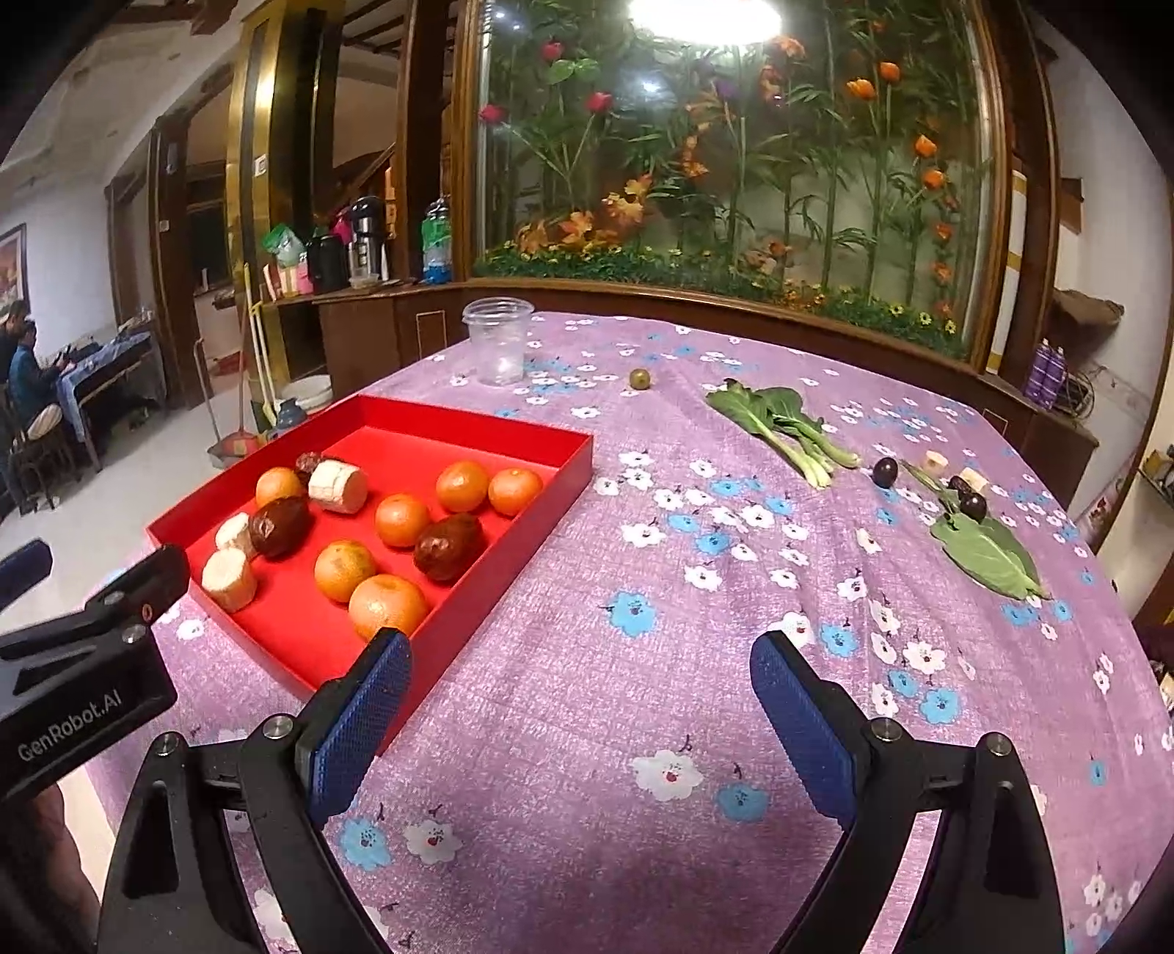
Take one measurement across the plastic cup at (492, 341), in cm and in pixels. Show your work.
True size ~ 6.2 cm
Edges: (469, 341), (527, 341)
Size in the image = 527 - 469 = 58 px
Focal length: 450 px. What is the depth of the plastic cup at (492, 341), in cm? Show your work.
Depth = focal length * true size / size in the image = 450 * 6.2 / 58 = 48.1 cm
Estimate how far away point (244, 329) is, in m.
1.588
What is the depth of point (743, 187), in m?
1.040
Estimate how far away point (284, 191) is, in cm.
133.0
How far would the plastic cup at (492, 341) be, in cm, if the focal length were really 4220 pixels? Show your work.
Depth = focal length * true size / size in the image = 4220 * 6.2 / 58 = 451.1 cm
